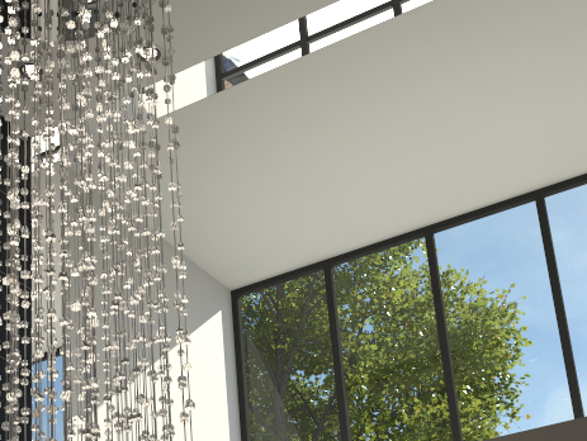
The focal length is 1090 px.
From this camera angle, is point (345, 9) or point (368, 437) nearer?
point (345, 9)

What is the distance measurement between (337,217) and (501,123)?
146 centimetres

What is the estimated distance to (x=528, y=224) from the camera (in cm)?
837

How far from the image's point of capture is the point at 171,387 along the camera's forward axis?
7922 mm

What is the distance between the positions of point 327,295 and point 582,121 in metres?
2.35

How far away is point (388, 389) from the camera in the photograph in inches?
326

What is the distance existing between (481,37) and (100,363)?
311 centimetres

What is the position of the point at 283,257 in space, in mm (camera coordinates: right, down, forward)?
(-82, 308, 8963)

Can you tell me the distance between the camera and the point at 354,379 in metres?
8.46

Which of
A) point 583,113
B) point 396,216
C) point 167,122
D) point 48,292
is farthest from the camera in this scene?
point 396,216

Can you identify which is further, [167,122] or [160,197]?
[167,122]

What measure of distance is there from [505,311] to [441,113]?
1.58 metres

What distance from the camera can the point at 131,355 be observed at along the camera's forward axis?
24.8ft

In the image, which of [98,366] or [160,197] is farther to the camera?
[98,366]

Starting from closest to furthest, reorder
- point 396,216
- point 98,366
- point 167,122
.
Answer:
point 167,122, point 98,366, point 396,216

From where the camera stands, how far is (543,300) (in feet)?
26.4

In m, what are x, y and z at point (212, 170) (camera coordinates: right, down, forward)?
(-0.57, -0.33, 7.84)

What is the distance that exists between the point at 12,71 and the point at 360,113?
3075mm

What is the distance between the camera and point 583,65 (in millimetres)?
7263

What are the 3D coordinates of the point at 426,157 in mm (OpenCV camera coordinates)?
(924, -411, 7959)

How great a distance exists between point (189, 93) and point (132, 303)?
269 cm

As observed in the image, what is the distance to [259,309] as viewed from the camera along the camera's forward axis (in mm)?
9169

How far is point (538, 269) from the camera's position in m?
8.17
